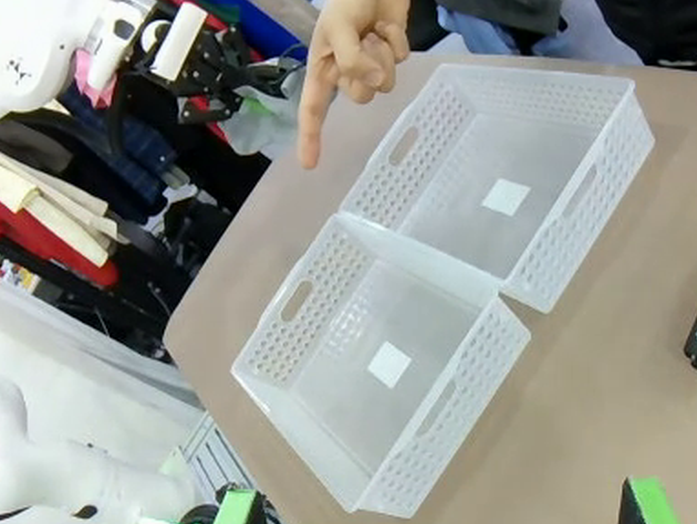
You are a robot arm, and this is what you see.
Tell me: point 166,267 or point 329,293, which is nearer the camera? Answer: point 329,293
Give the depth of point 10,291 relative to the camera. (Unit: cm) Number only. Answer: 214.3
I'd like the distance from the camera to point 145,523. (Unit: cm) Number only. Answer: 95.3
